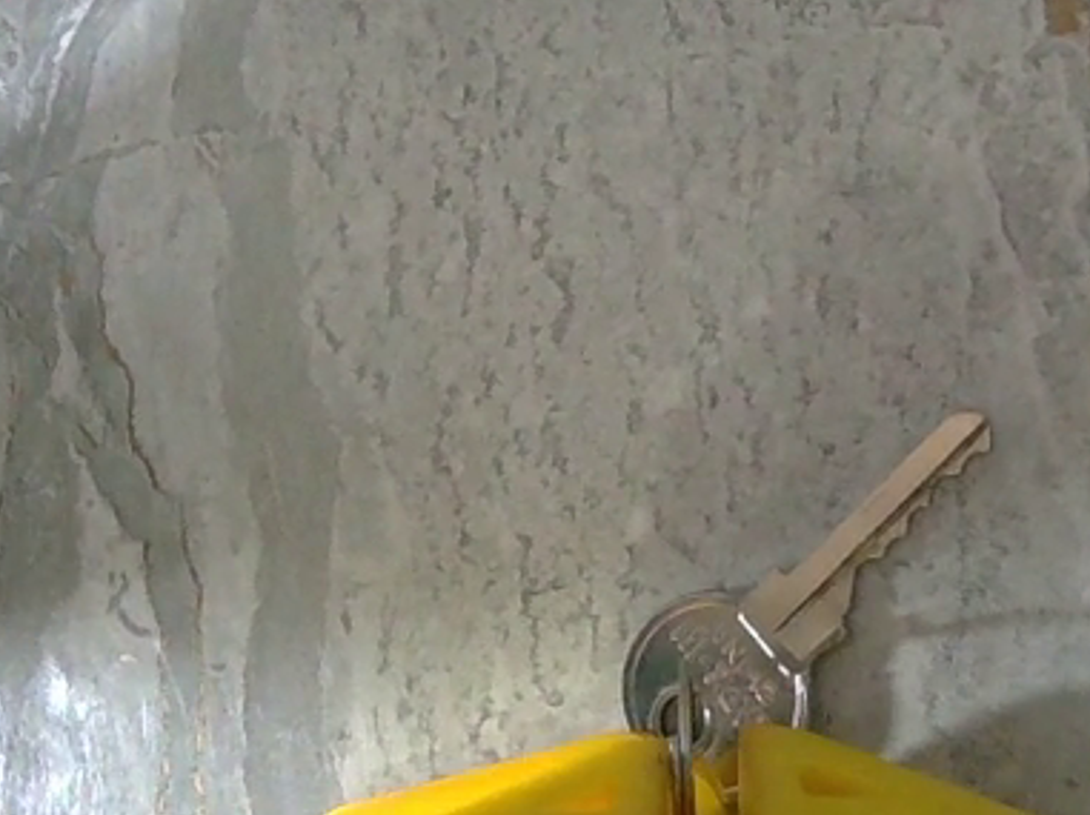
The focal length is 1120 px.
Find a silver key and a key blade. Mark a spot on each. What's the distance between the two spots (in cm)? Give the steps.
Silver key: at (745, 650), depth ~ 10.1 cm
Key blade: at (868, 533), depth ~ 9.9 cm
Gap in the image plane ~ 1.5 cm
Depth gap = 10.1 - 9.9 = 0.2 cm
Straight-line distance = sqrt(gap in the image plane**2 + depth gap**2) = sqrt(1.5**2 + 0.2**2) = 1.5 cm
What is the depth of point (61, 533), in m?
0.136
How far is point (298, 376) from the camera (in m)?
0.128
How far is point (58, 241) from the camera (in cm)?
15.0
